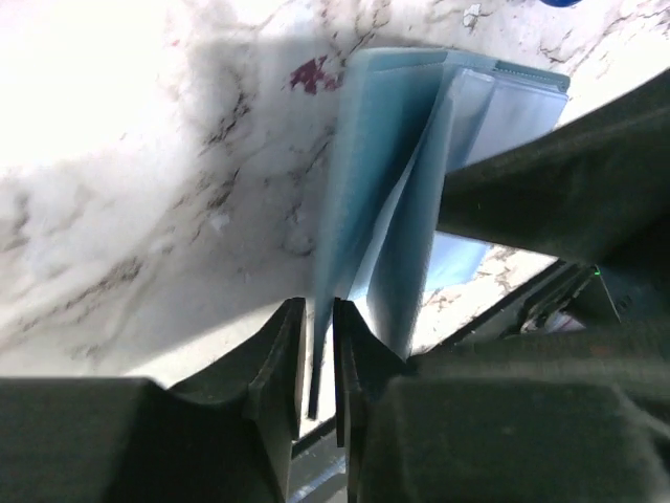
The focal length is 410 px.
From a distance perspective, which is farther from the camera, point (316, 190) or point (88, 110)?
point (316, 190)

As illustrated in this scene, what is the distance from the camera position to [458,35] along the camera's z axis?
0.425ft

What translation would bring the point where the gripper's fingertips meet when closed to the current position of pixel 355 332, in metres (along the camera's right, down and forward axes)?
(0.011, 0.001, -0.042)

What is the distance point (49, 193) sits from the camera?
8.6cm

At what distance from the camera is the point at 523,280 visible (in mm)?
335

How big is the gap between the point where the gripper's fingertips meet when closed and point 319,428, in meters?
0.152

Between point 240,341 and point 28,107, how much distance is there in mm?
102

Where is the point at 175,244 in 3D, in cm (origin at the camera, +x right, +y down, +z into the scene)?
(-4.5, -0.3, 11.3)

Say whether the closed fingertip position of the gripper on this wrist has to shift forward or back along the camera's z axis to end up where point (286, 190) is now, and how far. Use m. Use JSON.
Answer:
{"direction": "back", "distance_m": 0.024}

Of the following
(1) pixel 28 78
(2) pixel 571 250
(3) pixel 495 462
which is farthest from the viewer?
(2) pixel 571 250

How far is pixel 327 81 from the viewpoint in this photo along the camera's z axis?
0.111 meters

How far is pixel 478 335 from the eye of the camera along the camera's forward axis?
354 millimetres

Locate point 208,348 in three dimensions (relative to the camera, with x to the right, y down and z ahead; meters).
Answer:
(-0.047, 0.033, 0.147)

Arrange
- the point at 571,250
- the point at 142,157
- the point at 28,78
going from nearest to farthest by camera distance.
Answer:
1. the point at 28,78
2. the point at 142,157
3. the point at 571,250

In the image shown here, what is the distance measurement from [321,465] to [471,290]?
0.170 meters

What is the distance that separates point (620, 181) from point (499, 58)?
0.213 ft

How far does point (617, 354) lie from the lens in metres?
0.076

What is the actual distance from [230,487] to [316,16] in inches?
3.93

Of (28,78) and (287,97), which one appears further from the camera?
(287,97)

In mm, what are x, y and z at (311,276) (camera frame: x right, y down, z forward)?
(-10, 7, 158)

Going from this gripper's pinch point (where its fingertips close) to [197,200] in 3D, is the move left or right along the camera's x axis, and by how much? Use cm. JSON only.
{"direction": "left", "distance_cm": 3.1}

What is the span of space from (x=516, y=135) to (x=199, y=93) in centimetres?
11.6

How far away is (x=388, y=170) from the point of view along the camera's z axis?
12.9cm

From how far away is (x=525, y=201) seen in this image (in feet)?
0.405

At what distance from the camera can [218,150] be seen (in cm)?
10.4

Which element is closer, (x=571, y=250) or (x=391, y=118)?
(x=391, y=118)

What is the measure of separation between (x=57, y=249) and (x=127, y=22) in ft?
0.172
